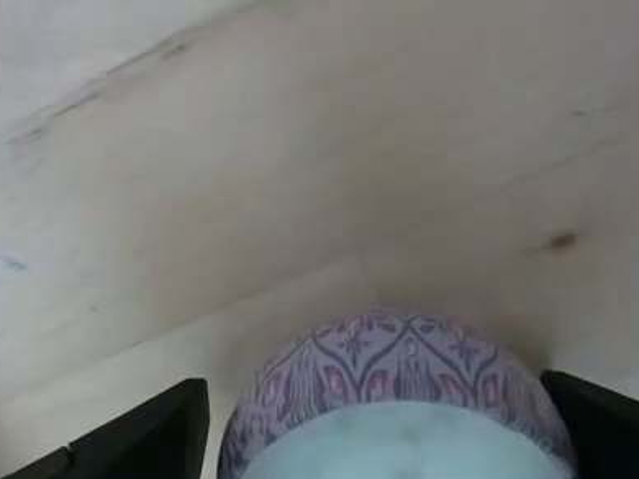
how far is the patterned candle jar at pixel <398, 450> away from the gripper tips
Roughly 0.027 m.

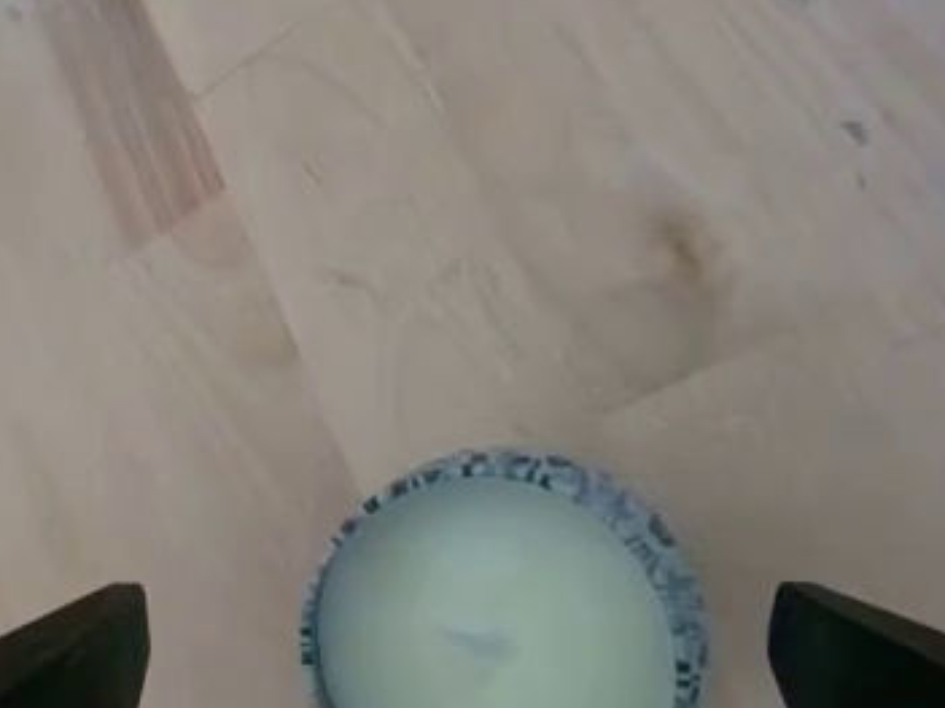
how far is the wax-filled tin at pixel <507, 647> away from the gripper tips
Roughly 0.026 m.

